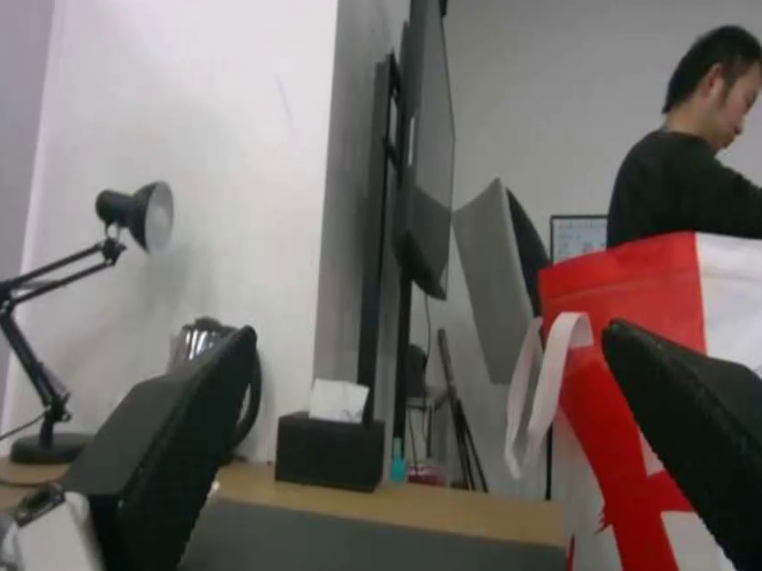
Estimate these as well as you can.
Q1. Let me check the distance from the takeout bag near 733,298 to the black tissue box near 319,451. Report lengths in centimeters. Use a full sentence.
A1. Taking depth into account, the takeout bag near 733,298 and the black tissue box near 319,451 are 69.8 centimeters apart.

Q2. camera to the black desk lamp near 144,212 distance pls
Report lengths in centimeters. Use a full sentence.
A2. The z-distance from the camera to the black desk lamp near 144,212 is 84.4 centimeters.

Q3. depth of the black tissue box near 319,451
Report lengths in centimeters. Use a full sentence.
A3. The camera sees the black tissue box near 319,451 at a depth of 84.5 centimeters.

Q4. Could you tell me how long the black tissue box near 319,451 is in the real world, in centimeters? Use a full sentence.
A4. The object referred to as the black tissue box near 319,451 is roughly 21.0 centimeters long.

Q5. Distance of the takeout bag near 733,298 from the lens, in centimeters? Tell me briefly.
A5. The depth of the takeout bag near 733,298 is 32.1 centimeters.

